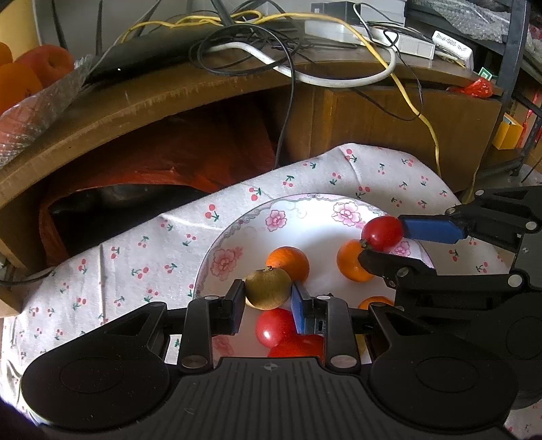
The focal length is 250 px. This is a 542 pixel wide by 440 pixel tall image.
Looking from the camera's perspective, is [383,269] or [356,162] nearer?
[383,269]

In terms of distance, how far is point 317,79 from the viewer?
0.182m

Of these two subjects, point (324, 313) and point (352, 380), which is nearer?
point (352, 380)

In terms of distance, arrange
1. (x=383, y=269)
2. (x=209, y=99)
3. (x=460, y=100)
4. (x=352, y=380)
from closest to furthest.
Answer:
(x=352, y=380) < (x=383, y=269) < (x=209, y=99) < (x=460, y=100)

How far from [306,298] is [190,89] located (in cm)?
16.6

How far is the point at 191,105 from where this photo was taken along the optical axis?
0.175m

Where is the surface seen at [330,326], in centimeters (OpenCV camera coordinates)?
(2.1, 3.3, 8.0)

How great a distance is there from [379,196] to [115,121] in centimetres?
25.7

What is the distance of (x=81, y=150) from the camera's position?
0.486 ft

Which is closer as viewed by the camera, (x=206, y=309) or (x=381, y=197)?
(x=206, y=309)

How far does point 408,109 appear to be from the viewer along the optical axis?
10.03 inches

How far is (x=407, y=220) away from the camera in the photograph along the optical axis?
0.536 ft

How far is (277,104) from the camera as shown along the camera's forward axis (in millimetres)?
375

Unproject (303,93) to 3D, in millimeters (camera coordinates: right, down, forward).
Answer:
(40, -163, 272)

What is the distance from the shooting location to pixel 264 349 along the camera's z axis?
0.542 feet

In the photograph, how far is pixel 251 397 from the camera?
0.047 meters

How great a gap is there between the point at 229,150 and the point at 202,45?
17.7 centimetres

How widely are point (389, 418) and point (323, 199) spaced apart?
0.631 feet

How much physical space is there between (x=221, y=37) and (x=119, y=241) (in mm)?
259

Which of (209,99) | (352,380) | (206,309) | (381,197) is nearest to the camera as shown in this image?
(352,380)

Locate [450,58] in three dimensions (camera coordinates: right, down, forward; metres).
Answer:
(0.375, -0.355, 0.331)

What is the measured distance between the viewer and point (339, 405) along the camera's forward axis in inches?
1.72

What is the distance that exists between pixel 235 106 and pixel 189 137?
0.153 metres
